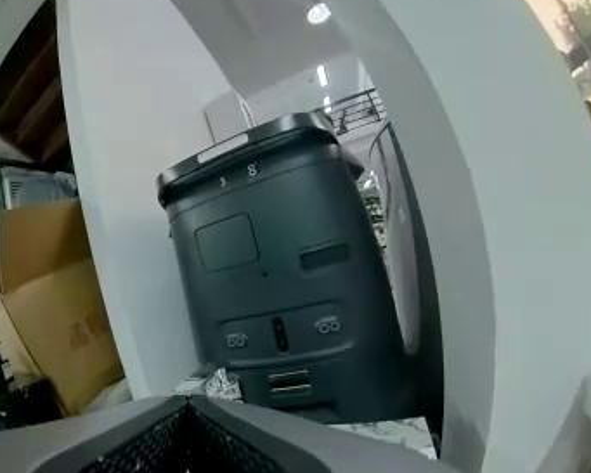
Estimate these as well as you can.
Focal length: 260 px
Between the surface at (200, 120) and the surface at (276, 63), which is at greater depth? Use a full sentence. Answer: Of the surface at (200, 120) and the surface at (276, 63), the more distant from the viewpoint is the surface at (276, 63).
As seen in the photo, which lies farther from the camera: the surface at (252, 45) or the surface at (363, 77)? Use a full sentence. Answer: Of the surface at (252, 45) and the surface at (363, 77), the more remote from the camera is the surface at (363, 77).
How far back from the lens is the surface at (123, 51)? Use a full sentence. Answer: The surface at (123, 51) appears at a camera distance of 1.01 m.
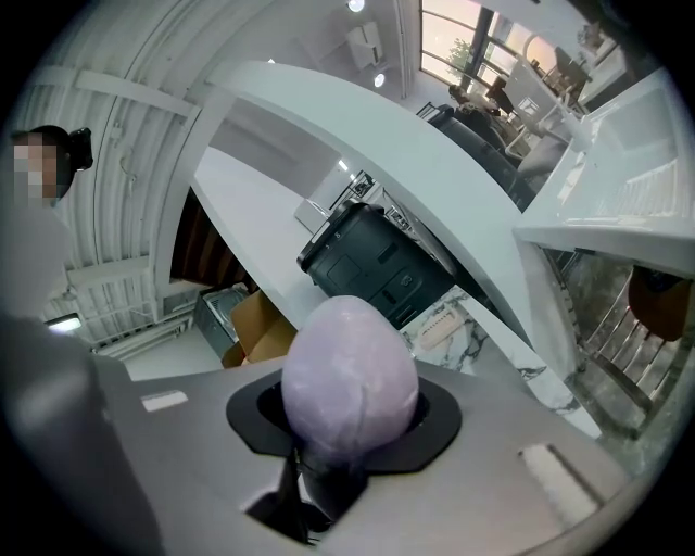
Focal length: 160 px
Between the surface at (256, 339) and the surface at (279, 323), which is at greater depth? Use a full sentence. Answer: Of the surface at (256, 339) and the surface at (279, 323), the more distant from the viewpoint is the surface at (279, 323).
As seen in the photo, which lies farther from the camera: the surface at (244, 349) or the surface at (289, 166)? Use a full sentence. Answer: Of the surface at (244, 349) and the surface at (289, 166), the more remote from the camera is the surface at (289, 166).
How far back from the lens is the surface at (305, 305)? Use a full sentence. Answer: The surface at (305, 305) appears at a camera distance of 0.98 m.
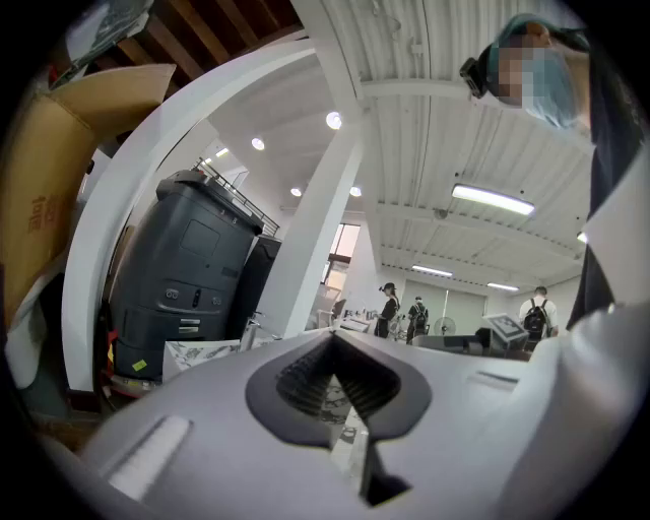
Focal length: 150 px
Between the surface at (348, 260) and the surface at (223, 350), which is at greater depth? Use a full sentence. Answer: Of the surface at (348, 260) and the surface at (223, 350), the more distant from the viewpoint is the surface at (348, 260).
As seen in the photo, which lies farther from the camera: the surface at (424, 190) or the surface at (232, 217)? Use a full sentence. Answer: Of the surface at (424, 190) and the surface at (232, 217), the more remote from the camera is the surface at (424, 190).
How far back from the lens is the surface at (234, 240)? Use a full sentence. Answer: The surface at (234, 240) appears at a camera distance of 0.71 m.
